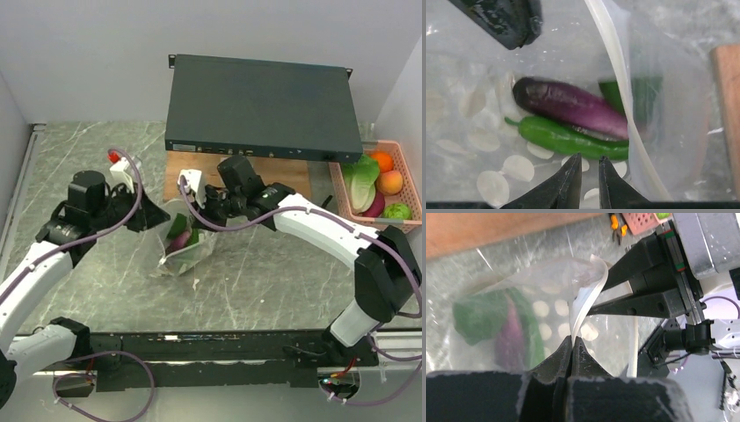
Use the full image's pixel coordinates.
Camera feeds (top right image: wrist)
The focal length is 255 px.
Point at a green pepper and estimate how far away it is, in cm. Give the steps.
Position in the image: (568, 140)
Edge pixels: (509, 123), (628, 156)
Apparent span = √((628 - 509)² + (156 - 123)²) = 123 px
Actual span ≈ 13.7 cm
Distance from the camera = focal length · actual span / apparent span = 255 · 13.7 / 123 = 28.4 cm
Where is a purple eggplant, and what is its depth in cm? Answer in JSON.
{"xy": [572, 106], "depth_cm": 26.1}
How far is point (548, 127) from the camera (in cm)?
26.6
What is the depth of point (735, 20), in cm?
30.3
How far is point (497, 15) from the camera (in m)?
0.08
